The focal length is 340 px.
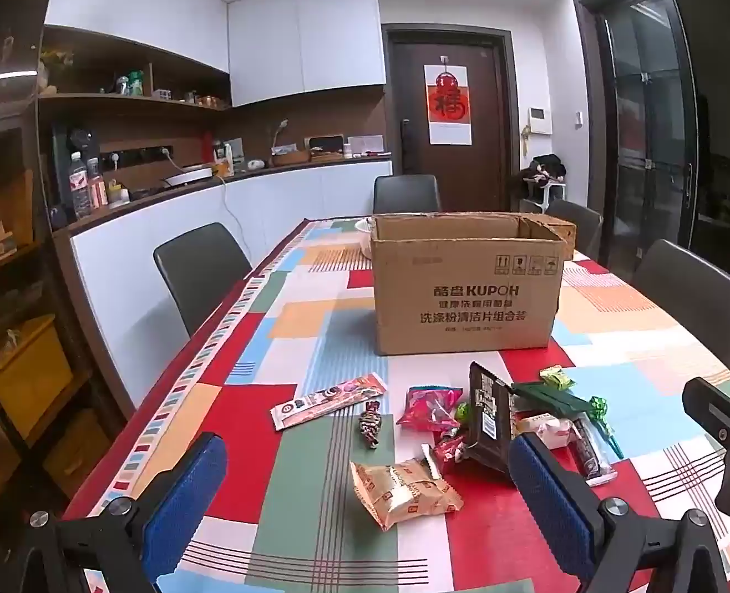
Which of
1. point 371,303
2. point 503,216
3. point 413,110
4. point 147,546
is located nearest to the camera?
point 147,546

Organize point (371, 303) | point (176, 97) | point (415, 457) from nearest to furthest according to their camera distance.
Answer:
point (415, 457), point (371, 303), point (176, 97)

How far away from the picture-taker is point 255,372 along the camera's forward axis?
41.5cm

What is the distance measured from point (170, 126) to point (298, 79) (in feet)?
2.78

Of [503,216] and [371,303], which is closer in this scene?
[503,216]

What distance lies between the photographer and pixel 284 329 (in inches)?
20.40

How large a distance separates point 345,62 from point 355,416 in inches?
85.78

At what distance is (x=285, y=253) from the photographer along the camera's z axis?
923mm

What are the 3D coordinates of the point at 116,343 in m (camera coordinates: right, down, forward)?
(-0.782, 0.120, 0.857)

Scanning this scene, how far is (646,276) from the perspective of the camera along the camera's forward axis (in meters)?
0.62

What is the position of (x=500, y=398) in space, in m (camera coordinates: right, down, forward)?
(0.131, 0.095, 0.298)

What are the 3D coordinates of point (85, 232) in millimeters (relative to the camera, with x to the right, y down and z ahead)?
(-807, -218, 732)

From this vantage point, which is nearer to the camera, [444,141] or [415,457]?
[415,457]

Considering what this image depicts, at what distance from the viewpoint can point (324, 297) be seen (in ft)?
2.03

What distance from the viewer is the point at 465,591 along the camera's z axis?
153 mm

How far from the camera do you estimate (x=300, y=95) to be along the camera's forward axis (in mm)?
1957

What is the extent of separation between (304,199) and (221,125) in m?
0.98

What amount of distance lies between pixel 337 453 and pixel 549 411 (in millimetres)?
202

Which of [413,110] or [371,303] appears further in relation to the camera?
[413,110]

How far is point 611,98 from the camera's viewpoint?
1384mm

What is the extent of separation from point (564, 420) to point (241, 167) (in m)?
2.45

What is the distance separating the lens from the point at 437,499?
0.21 m

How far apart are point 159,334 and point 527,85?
278.6 centimetres
